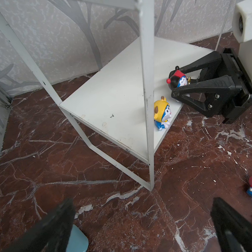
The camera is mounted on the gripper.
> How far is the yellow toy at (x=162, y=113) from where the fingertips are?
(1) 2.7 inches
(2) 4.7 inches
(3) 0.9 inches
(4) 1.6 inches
2
